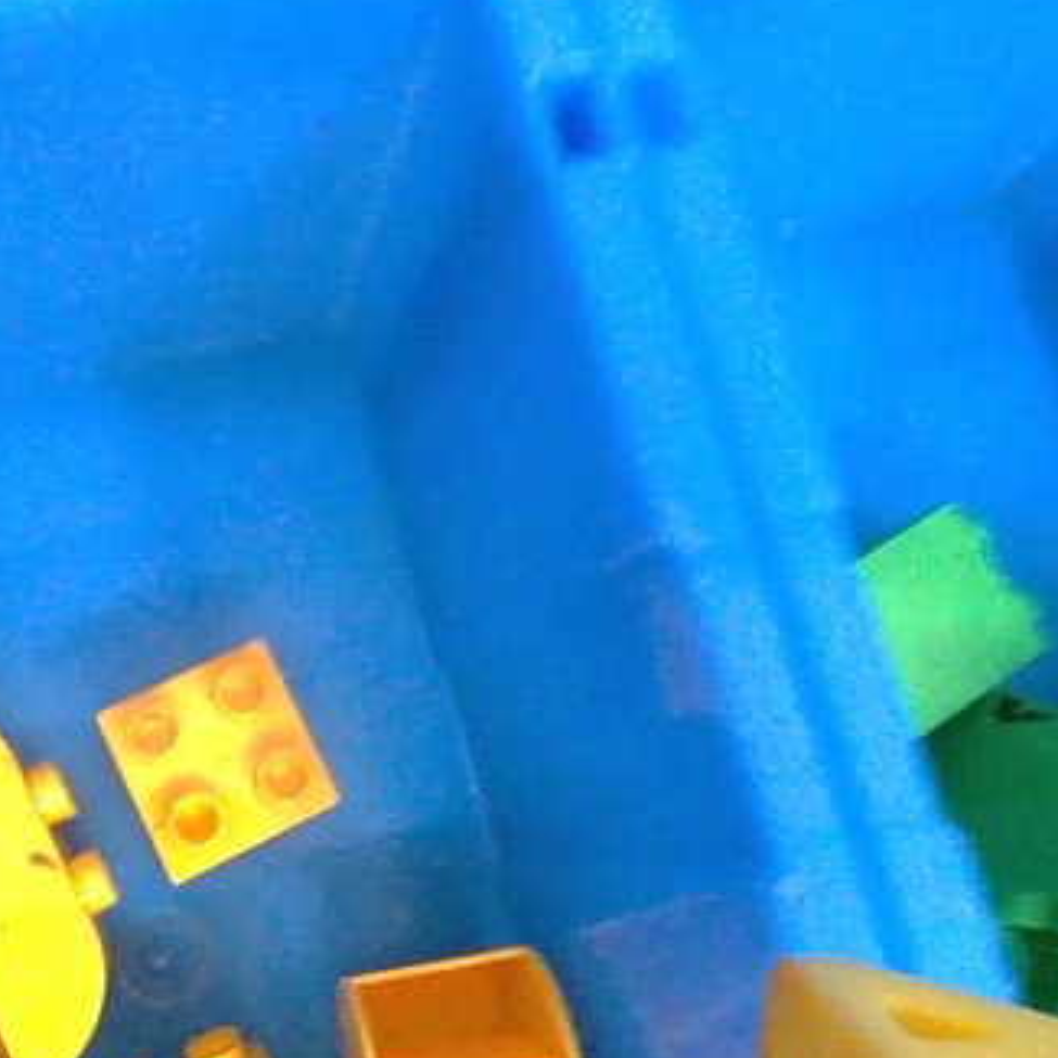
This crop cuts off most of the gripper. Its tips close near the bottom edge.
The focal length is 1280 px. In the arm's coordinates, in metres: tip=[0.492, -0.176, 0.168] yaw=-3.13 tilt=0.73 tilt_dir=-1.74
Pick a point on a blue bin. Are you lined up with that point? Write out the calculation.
Blue bin: pixel (43, 196)
Where the gripper would land, going straight down: (245, 960)
Offset right in the image ≈ -0.035 m
Offset up in the image ≈ 0.105 m
Image right, in the arm's axes = (cos(yaw), sin(yaw)) = (cos(-3.13), sin(-3.13)) = (-1.000, -0.012)
Image up, in the arm's axes = (-sin(yaw), cos(yaw)) = (0.012, -1.000)
Move = offset right · image right + offset up · image up = -0.035 · (-1.000, -0.012) + 0.105 · (0.012, -1.000) = (0.036, -0.105) m
Goal = tip + move = (0.492, -0.176) + (0.036, -0.105) = (0.528, -0.281) m
Length of the move = √(0.036² + (-0.105)²) = 0.111 m
Lined up (within 0.02 m)? 0.111 ≥ 0.02, so no
